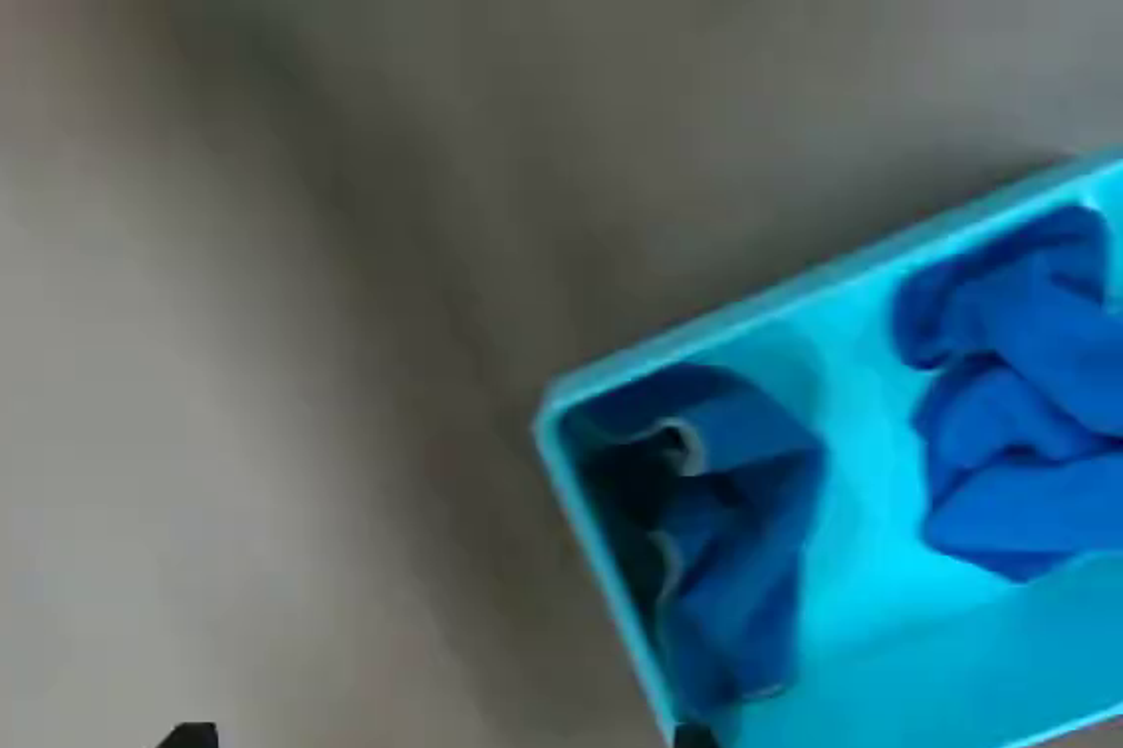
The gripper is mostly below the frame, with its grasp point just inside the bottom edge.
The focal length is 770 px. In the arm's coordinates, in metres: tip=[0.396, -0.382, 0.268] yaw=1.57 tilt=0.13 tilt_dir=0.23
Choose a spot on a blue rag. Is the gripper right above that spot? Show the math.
Blue rag: at (1018, 417)
Going straight down, the gripper lands at: (469, 454)
Gap right in the picture ≈ 0.271 m
Gap up in the picture ≈ 0.026 m
Picture right, in the arm's axes = (cos(yaw), sin(yaw)) = (cos(1.57), sin(1.57)) = (0.001, 1.000)
Picture up, in the arm's axes = (-sin(yaw), cos(yaw)) = (-1.000, 0.001)
Move = gap right × picture right + gap up × picture up = 0.271 × (0.001, 1.000) + 0.026 × (-1.000, 0.001) = (-0.026, 0.271) m
Target = tip + move = (0.396, -0.382) + (-0.026, 0.271) = (0.370, -0.111) m
Length of the move = √((-0.026)² + 0.271²) = 0.272 m
Lined up (within 0.02 m)? 0.272 ≥ 0.02, so no
